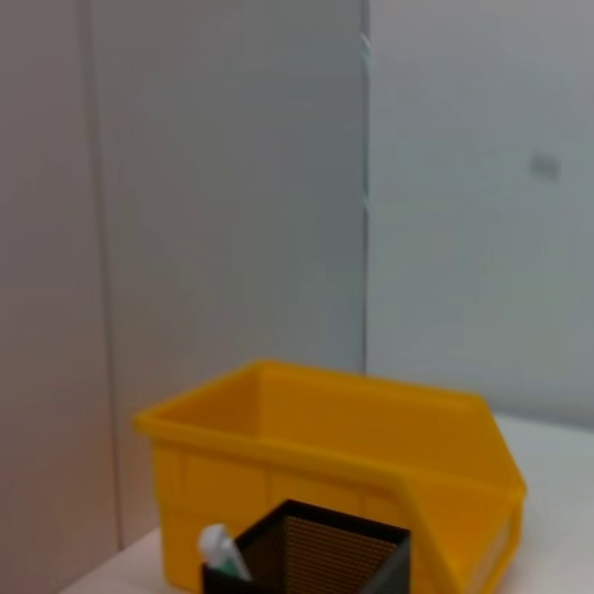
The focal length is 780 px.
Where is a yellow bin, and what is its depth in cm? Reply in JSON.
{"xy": [412, 458], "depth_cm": 55.9}
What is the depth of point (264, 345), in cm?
71.3
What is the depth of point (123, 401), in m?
0.55
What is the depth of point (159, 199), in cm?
56.3
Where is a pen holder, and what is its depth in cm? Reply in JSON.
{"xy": [303, 549], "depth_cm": 40.3}
